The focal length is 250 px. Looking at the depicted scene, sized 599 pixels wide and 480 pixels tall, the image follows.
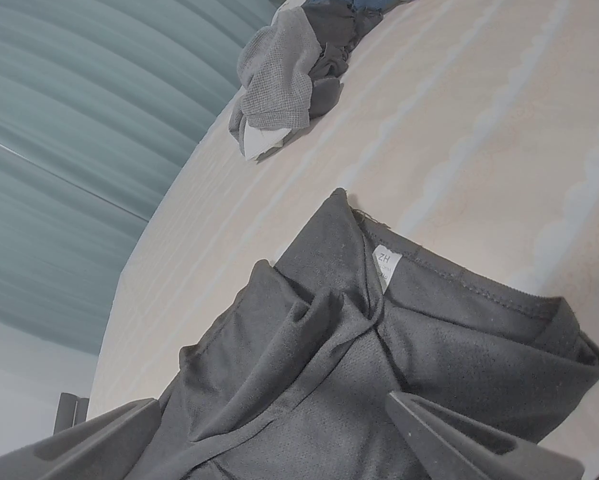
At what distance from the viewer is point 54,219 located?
45.73 inches

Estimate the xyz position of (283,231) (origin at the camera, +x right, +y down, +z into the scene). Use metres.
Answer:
(-0.015, -0.008, 0.238)

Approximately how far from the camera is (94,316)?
1.608m

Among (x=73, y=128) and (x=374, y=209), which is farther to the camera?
(x=73, y=128)

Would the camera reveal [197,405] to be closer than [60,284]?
Yes

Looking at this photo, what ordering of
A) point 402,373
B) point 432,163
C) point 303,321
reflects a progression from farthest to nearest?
1. point 432,163
2. point 303,321
3. point 402,373

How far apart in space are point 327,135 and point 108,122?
147.4cm

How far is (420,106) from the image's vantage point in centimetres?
18.9

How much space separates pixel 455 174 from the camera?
0.467 feet

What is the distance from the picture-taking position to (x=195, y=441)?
0.495ft

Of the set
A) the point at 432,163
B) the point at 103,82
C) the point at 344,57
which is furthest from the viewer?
the point at 103,82

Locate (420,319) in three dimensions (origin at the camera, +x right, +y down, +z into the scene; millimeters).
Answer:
(59, 36, 110)

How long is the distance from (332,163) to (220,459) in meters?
0.269

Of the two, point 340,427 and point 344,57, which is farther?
point 344,57

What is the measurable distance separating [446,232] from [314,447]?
13.8cm

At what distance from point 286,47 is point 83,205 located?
5.393ft

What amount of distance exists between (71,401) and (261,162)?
8.315 ft

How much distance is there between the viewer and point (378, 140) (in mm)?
206

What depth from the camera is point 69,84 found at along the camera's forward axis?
0.896 metres

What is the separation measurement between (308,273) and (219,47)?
1539 millimetres

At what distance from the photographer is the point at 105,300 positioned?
1590 mm

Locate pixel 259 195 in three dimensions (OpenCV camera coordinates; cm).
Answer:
(-4.9, -5.7, 31.2)

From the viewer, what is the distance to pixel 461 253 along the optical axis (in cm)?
11.9
